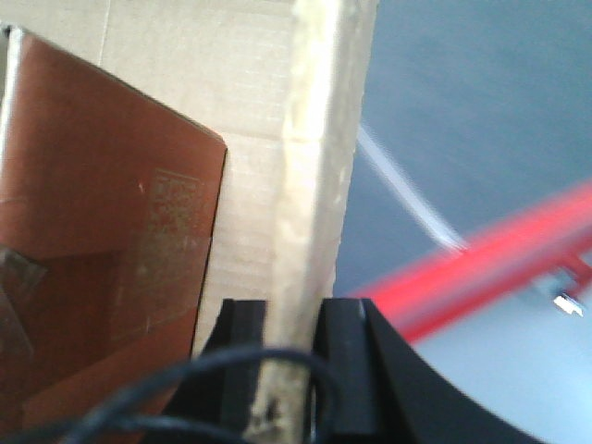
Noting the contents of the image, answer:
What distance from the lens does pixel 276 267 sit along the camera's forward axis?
0.092 meters

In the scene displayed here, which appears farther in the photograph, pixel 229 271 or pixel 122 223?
pixel 229 271

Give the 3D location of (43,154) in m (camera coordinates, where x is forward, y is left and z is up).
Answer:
(0.121, 0.066, 0.014)

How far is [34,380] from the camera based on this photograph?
0.417ft

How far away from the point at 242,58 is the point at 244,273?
13.0cm

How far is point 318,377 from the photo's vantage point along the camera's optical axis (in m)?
0.086

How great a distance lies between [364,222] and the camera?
0.608 meters

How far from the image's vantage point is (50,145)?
0.402 feet

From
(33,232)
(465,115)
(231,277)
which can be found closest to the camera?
(33,232)

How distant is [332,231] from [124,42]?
222 millimetres

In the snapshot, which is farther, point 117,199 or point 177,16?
point 177,16

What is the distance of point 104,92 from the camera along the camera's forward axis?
14.1cm

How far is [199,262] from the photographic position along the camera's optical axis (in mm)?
251

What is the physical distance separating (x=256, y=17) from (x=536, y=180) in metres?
0.493

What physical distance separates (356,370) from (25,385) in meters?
0.094

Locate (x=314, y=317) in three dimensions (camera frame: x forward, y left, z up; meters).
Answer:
(0.102, -0.004, -0.025)

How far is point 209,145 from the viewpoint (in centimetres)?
24.0

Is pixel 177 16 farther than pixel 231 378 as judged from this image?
Yes

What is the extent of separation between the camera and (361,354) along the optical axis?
9.0 cm

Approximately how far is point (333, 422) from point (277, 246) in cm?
3.3

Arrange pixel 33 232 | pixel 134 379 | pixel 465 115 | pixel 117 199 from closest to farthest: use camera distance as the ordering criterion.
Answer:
pixel 33 232 → pixel 117 199 → pixel 134 379 → pixel 465 115

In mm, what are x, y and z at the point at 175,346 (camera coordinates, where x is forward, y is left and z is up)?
(228, 60, -69)

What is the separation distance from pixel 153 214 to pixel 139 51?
14.9 centimetres
